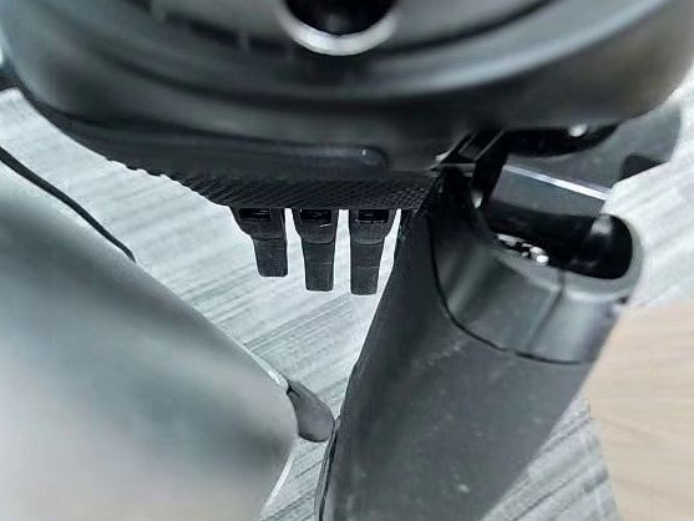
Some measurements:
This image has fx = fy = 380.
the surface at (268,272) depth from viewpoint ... 7.3 in
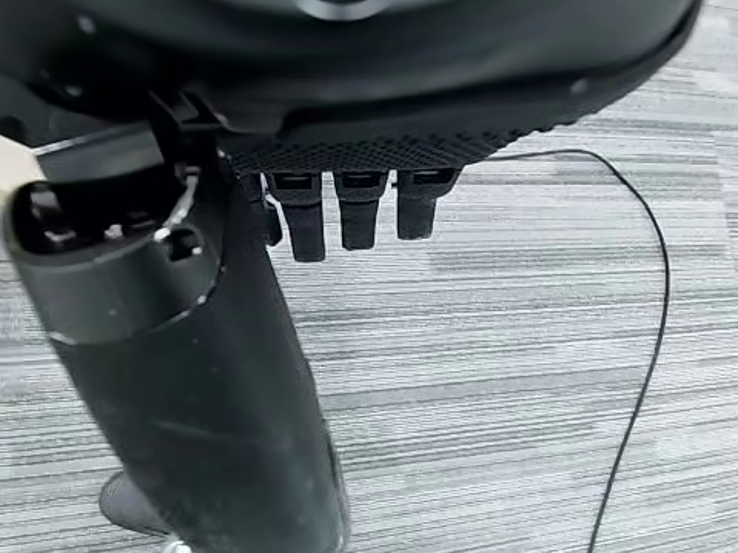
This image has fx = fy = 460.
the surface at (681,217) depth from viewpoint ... 31.1 in
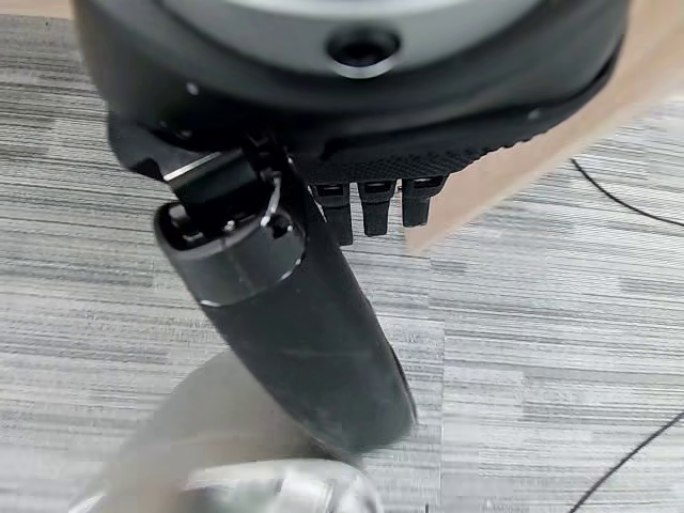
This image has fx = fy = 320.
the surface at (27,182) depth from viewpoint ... 19.9 in
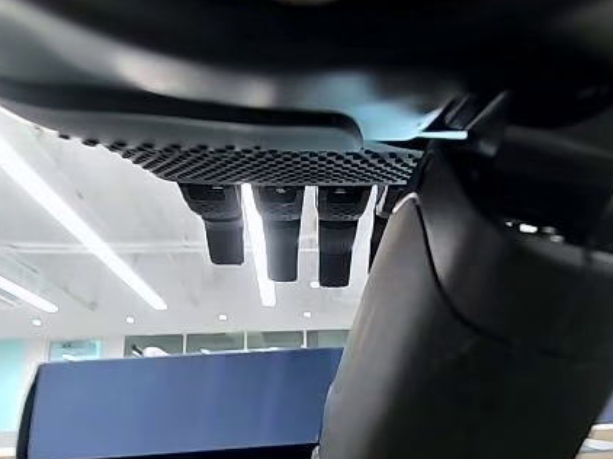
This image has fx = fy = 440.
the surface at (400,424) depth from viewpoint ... 2.2 in
